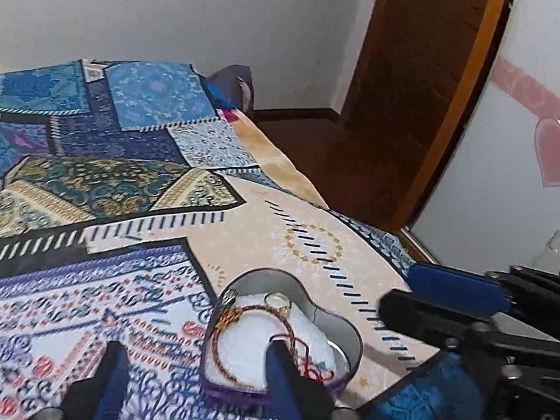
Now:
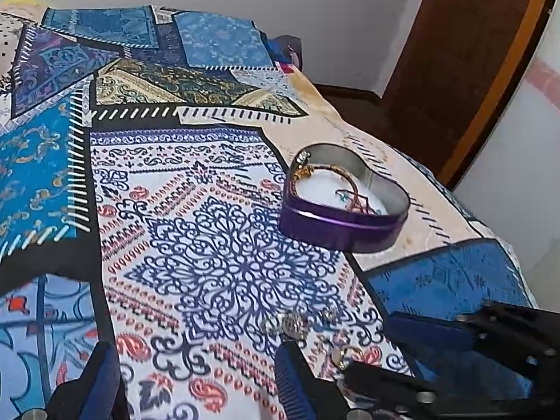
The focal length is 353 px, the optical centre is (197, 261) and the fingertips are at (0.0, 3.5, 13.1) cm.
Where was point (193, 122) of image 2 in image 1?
[103, 247]
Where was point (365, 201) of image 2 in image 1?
[305, 350]
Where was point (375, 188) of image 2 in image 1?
[320, 322]
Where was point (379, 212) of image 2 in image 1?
[322, 366]
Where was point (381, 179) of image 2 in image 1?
[327, 314]
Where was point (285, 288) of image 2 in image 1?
out of view
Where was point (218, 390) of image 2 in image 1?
out of view
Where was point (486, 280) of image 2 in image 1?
[456, 406]
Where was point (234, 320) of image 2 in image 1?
out of view
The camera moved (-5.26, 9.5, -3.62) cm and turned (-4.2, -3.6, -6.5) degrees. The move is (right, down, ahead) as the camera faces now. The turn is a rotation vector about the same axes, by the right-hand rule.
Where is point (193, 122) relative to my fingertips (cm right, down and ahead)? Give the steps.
In image 1: (103, 247)
Lens distortion: too large to triangulate
Depth: about 32.2 cm
Right of the camera: about -0.4 cm
Down from the camera: about -13.5 cm
Offset = (right, down, depth) - fingertips = (-0.4, -13.5, 32.2) - (0.0, 3.5, 13.1) = (-0.4, -17.0, 19.1) cm
Between the fingers? no
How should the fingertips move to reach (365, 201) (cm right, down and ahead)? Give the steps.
In image 1: (305, 350)
Lens distortion: too large to triangulate
Depth: about 24.6 cm
Right of the camera: about 12.9 cm
Down from the camera: about -4.6 cm
Offset = (right, down, depth) - fingertips = (12.9, -4.6, 24.6) - (0.0, 3.5, 13.1) = (12.9, -8.1, 11.5) cm
Between the fingers? no
